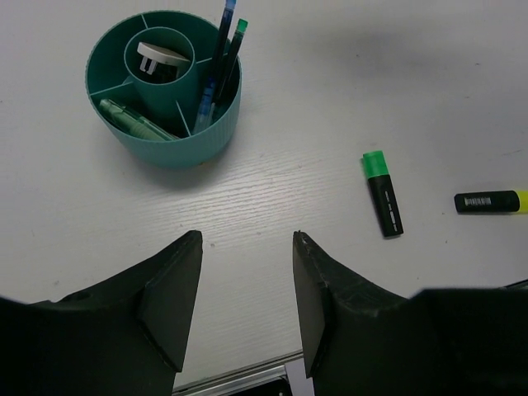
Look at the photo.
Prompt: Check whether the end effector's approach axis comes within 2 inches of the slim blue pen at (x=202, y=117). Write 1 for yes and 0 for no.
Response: 0

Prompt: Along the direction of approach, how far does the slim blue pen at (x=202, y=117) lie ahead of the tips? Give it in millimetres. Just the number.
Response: 191

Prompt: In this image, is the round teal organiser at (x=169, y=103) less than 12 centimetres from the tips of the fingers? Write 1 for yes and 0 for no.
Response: 0

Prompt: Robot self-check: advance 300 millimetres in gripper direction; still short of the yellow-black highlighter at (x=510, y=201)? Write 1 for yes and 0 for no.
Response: 0

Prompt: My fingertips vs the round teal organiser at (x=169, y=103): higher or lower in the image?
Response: lower

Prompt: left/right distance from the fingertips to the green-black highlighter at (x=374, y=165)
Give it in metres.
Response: right: 0.146

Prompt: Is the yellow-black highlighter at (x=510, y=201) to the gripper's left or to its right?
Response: right

